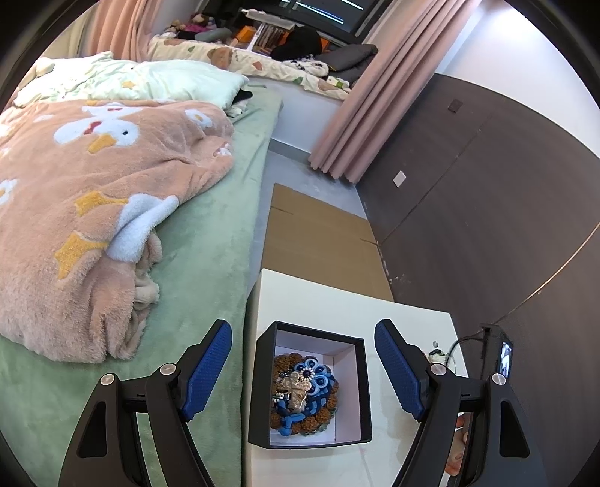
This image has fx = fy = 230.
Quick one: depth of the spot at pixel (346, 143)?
I'd estimate 139.4 centimeters.
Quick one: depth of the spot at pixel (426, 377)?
I'd estimate 6.7 centimeters.
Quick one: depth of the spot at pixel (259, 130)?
I'd estimate 63.0 centimeters.
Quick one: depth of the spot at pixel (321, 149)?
I'd estimate 141.4 centimeters.
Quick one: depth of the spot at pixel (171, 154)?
I'd estimate 31.4 centimeters.
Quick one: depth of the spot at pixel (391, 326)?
I'd estimate 10.1 centimeters.
